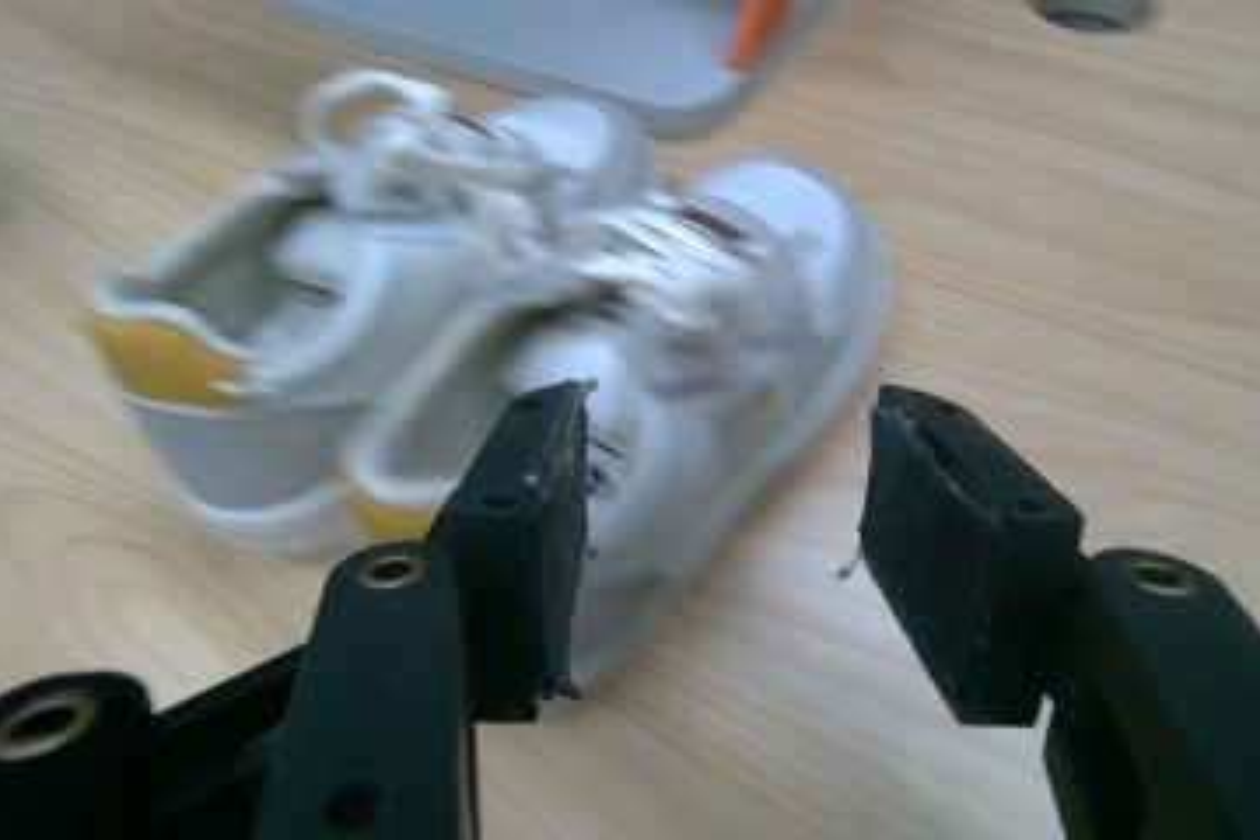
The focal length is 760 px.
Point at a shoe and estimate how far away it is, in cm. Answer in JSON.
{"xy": [309, 288], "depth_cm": 19.3}
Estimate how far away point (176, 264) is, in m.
0.17
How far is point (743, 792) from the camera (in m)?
0.15
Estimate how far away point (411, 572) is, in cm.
7.0
